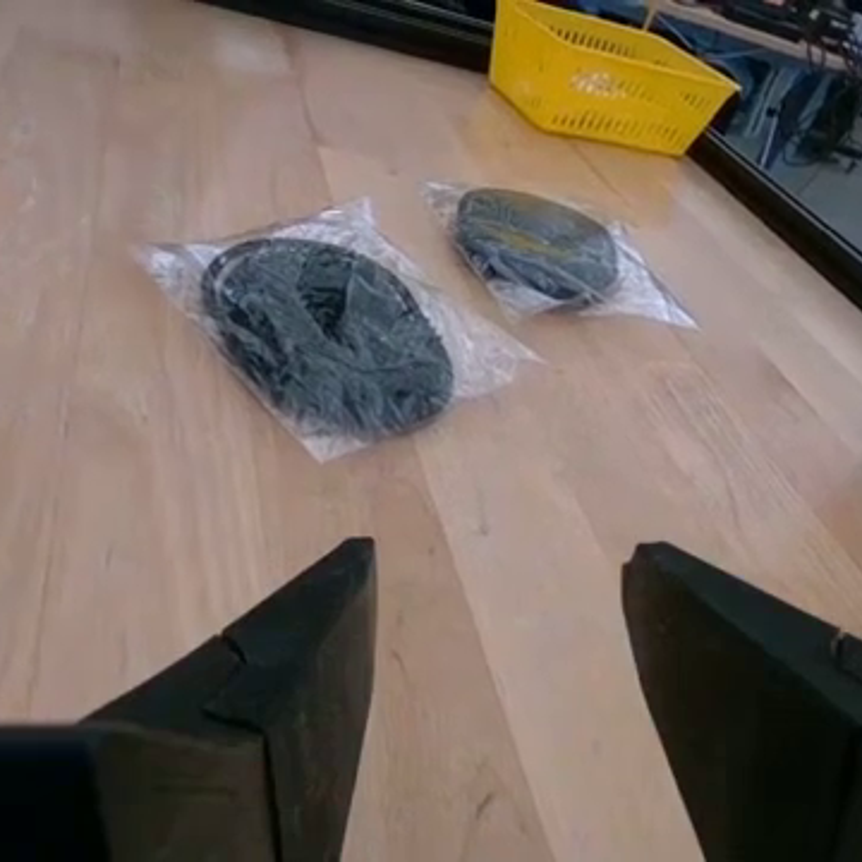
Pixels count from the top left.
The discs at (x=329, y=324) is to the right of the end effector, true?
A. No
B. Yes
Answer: A.
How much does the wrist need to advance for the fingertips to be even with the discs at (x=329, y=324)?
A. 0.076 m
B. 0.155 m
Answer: B.
